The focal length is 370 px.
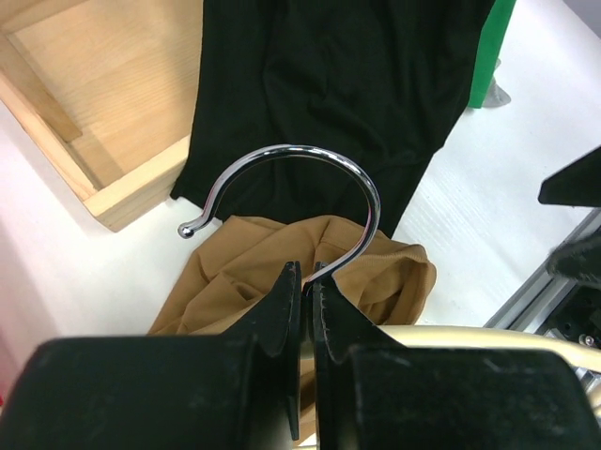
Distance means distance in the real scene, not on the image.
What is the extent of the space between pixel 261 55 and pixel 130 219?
0.182m

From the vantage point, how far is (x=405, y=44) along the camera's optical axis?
1.149ft

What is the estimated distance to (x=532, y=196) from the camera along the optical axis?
0.409 m

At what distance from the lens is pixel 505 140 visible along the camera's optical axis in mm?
423

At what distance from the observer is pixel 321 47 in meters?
0.322

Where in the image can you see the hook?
(377, 208)

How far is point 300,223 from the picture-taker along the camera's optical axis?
12.64 inches

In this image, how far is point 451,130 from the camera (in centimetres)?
38.0

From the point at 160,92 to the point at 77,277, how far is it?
0.189 meters

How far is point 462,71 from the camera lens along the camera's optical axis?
0.359 metres

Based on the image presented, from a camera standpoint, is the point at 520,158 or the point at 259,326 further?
the point at 520,158

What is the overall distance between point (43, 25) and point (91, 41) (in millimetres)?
45

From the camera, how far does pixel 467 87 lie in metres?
0.373

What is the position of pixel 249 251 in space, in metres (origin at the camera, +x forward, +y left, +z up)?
(0.314, 0.048, -0.022)

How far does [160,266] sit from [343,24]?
275 millimetres

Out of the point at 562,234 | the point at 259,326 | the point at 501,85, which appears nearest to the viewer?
the point at 259,326

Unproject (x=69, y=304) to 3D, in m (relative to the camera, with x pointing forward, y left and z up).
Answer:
(0.299, 0.194, -0.065)
